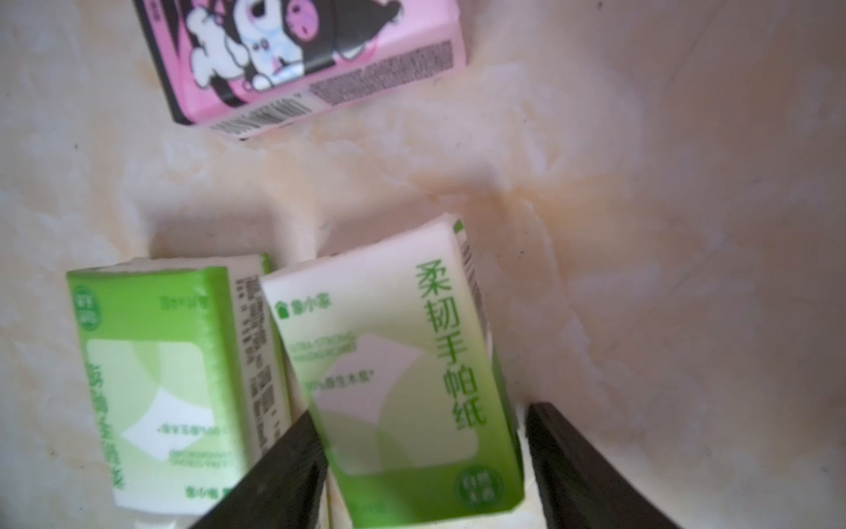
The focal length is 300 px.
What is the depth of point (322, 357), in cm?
7.3
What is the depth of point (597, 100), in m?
0.08
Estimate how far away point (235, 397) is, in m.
0.08
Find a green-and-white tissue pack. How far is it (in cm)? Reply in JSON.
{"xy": [177, 337], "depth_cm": 8.0}
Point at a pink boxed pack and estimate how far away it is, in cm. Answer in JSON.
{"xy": [257, 63], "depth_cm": 6.8}
